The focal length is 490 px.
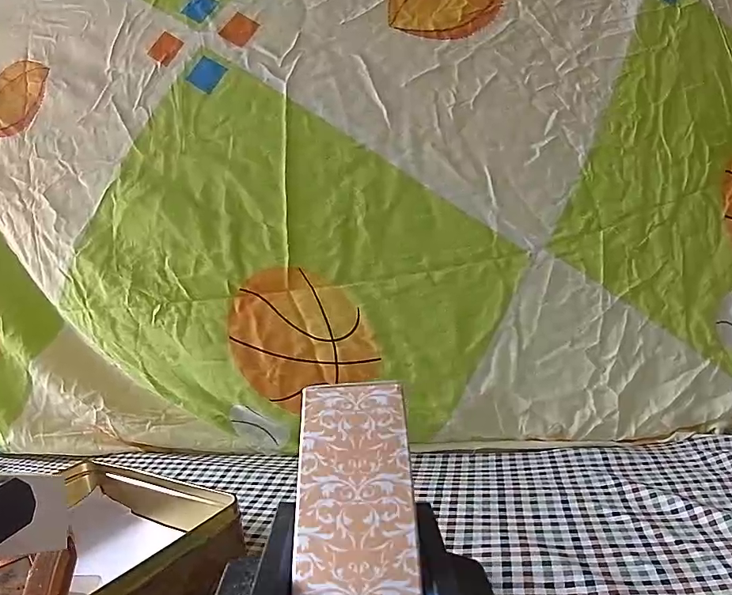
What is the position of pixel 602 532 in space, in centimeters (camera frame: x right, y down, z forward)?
(18.1, 16.8, 30.2)

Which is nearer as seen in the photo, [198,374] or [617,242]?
[617,242]

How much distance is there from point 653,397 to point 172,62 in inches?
25.36

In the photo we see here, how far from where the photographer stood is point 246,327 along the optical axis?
1.598 feet

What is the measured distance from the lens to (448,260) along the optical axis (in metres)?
0.47

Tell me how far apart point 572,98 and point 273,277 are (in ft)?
1.20

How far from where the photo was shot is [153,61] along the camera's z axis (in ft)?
1.59

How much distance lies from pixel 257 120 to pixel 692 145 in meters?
0.47

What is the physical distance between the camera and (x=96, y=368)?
1.733 ft

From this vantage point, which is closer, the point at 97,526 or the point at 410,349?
the point at 97,526

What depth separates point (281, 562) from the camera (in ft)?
0.27

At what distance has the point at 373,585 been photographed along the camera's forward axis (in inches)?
3.06

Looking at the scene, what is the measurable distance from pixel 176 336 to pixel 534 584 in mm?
418

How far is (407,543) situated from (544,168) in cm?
44.8

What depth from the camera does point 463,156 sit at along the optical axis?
0.46 meters

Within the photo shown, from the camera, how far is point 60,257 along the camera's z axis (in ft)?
1.65

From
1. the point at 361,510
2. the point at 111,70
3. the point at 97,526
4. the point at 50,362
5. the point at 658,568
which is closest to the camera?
the point at 361,510

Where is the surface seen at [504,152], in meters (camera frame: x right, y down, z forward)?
(0.137, -0.149, 0.461)

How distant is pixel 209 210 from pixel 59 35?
373 millimetres

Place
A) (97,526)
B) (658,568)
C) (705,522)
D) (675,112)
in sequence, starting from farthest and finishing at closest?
(675,112), (97,526), (705,522), (658,568)

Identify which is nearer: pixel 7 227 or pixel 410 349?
pixel 410 349

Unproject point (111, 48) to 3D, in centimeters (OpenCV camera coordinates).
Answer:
(-30.2, -32.6, 48.8)

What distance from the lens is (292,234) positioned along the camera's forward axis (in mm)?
479
